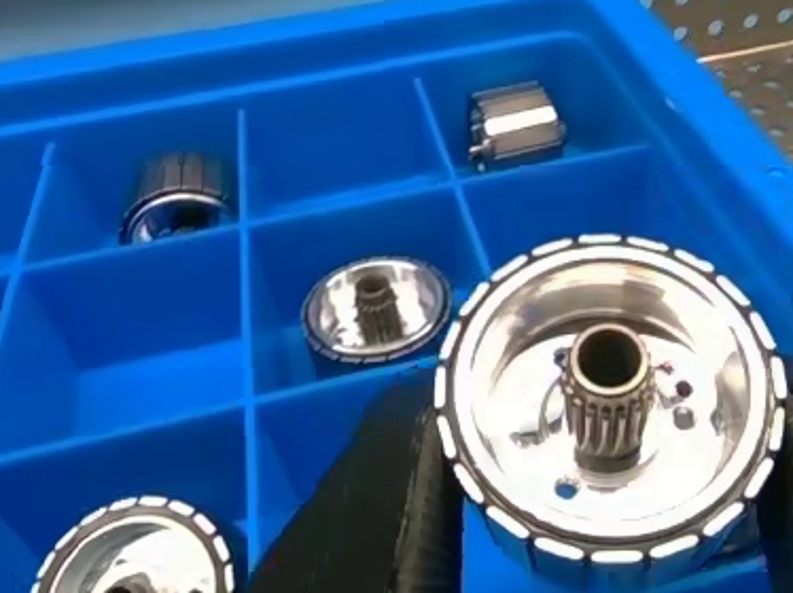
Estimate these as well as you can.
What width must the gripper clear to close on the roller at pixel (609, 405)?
3.7 cm

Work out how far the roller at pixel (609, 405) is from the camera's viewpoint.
8.5 cm

